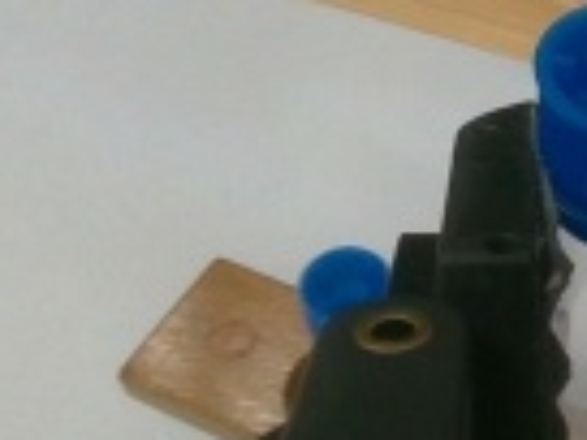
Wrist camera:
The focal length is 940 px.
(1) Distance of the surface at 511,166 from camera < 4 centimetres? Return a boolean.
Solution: false
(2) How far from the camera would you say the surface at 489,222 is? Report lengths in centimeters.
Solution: 7.7
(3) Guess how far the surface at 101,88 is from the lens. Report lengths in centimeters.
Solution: 41.5
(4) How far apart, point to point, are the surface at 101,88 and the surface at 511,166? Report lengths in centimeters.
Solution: 34.8
